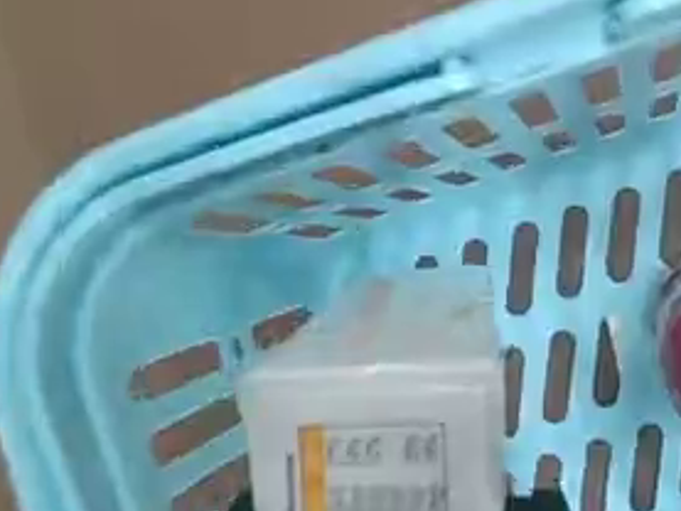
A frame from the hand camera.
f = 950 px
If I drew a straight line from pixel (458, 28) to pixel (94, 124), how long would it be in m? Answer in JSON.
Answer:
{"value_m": 0.267}
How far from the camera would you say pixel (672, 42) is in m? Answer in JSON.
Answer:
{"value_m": 0.222}
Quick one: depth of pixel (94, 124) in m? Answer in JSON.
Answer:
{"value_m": 0.441}
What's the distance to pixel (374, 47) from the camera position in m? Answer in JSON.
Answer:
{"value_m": 0.217}
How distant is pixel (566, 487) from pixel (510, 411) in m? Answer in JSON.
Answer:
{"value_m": 0.039}
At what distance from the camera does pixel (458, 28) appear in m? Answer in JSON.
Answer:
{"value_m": 0.211}
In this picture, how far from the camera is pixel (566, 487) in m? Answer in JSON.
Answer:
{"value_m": 0.390}
